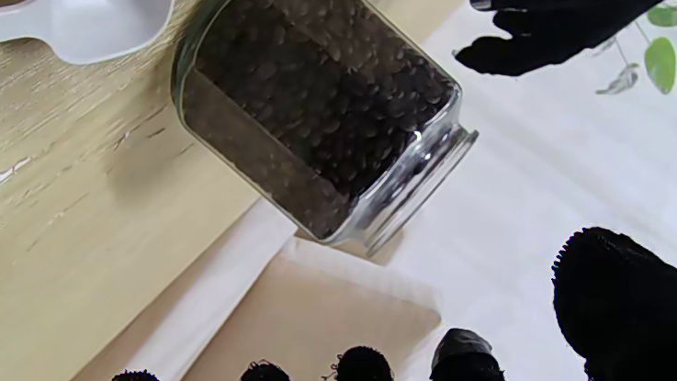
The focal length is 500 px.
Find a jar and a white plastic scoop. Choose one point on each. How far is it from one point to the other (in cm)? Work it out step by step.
Jar: pixel (312, 95), depth: about 23.6 cm
White plastic scoop: pixel (95, 12), depth: about 15.9 cm
Offset across the image: about 6.0 cm
Depth offset = 23.6 - 15.9 = 7.7 cm
Total distance = sqrt(offset across the image^2 + depth offset^2) = sqrt(6.0^2 + 7.7^2) = 9.8 cm
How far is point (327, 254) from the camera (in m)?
0.631
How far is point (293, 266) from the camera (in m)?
0.616
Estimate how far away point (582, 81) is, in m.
0.877
